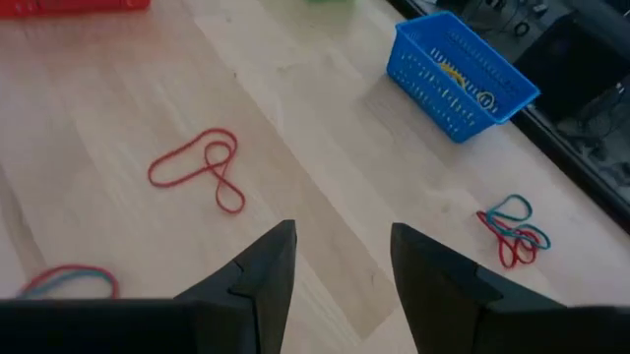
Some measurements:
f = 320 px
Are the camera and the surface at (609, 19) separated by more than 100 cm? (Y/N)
Y

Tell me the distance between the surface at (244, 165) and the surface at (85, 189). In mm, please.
112

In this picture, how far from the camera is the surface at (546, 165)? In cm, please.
39.2

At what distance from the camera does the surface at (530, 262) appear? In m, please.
0.299

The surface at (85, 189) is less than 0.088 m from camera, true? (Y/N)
N

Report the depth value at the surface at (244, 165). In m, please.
0.265

